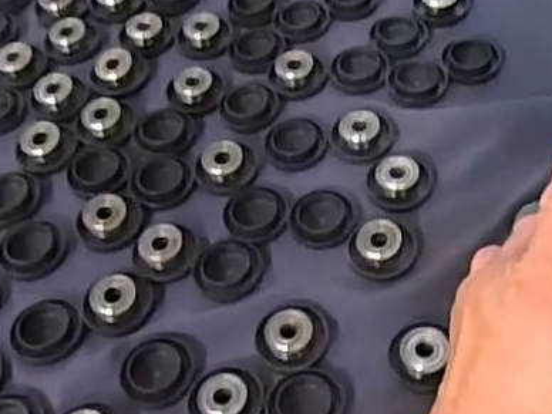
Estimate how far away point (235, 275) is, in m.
0.422
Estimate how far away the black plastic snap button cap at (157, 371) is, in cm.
39.5
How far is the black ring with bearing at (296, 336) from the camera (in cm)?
39.7
